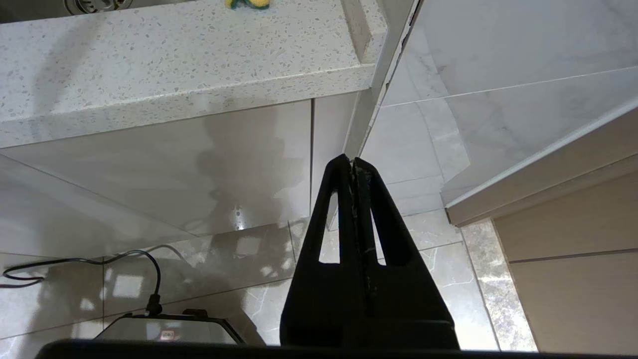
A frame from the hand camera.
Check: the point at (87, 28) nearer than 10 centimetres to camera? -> No
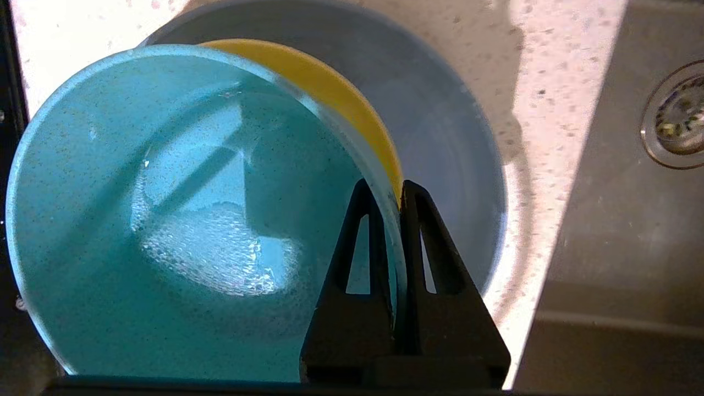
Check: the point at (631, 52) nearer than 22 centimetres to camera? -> No
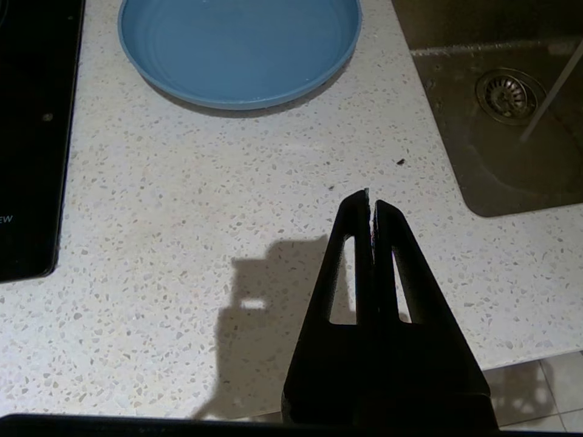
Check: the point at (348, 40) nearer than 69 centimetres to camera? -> Yes
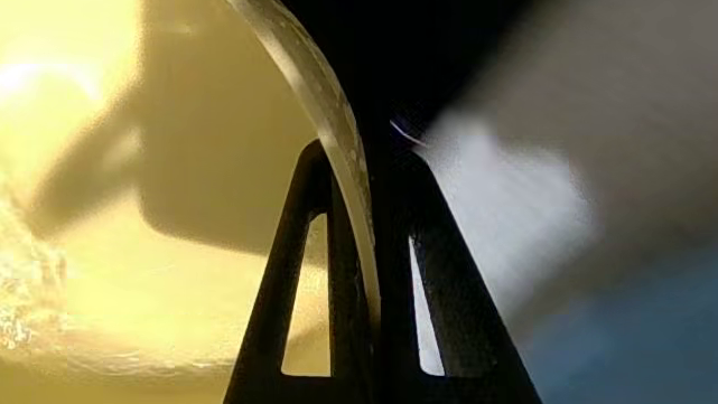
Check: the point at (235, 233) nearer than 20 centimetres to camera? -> Yes
